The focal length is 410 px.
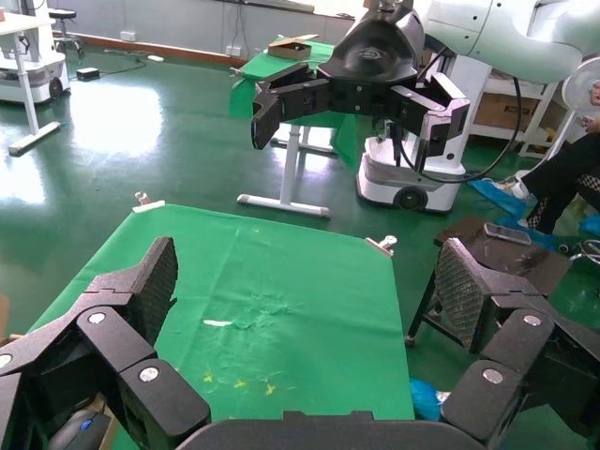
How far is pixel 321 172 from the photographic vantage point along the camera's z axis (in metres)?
2.819

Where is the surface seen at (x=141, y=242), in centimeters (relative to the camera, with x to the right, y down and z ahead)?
(-33.4, 3.7, 84.3)

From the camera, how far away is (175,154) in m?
2.671

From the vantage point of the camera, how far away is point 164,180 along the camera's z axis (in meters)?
2.372

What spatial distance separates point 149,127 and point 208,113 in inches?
21.48

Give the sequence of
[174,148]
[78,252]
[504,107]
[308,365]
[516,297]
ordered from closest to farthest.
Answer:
[516,297]
[308,365]
[78,252]
[174,148]
[504,107]

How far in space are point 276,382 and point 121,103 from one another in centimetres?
338.5

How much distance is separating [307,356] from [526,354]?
582 millimetres

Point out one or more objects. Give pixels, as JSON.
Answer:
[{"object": "mouse", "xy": [83, 430]}]

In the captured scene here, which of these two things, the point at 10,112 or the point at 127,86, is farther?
the point at 127,86

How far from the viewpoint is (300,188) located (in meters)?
2.602

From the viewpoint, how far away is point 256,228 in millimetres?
936

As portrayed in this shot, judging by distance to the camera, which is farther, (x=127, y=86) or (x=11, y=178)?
(x=127, y=86)

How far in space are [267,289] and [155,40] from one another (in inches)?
178.74

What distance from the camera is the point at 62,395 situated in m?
0.096

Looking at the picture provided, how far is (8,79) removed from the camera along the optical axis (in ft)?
9.884

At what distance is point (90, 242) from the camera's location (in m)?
1.833

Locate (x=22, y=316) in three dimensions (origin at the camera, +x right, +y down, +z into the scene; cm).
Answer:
(-102.2, 33.8, 144.5)
